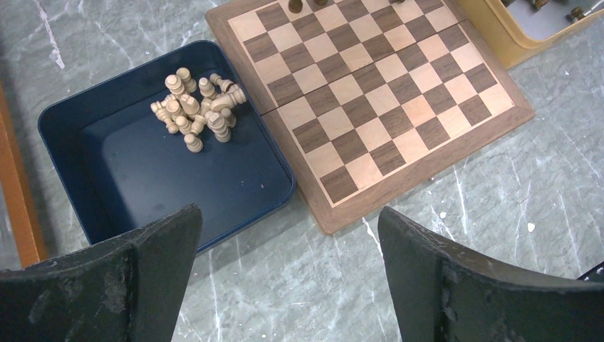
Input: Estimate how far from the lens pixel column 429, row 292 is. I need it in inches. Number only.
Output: 3.5
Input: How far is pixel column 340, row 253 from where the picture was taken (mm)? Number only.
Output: 331
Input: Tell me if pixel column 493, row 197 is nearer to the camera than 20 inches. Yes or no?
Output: yes
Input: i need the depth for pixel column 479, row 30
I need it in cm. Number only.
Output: 38.0
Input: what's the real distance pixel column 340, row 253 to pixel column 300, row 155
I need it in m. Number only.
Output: 0.113
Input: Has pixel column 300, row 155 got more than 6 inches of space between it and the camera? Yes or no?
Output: yes
